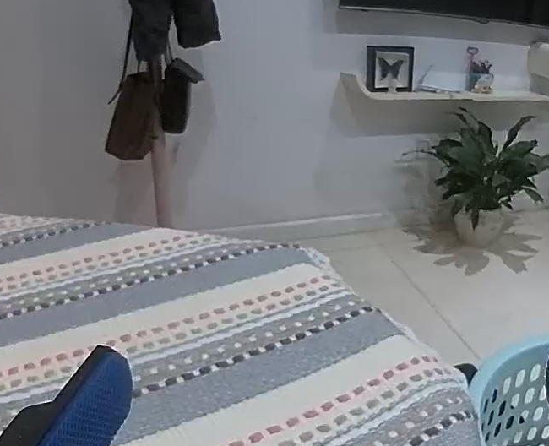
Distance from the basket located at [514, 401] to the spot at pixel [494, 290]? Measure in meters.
1.361 meters

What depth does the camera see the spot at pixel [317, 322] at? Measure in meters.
0.403 meters

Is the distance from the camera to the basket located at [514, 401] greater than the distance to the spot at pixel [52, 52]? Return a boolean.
False

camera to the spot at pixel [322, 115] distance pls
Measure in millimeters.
1934 millimeters

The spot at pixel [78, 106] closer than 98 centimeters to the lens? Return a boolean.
False

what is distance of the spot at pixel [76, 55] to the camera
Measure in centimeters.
165.1 centimeters

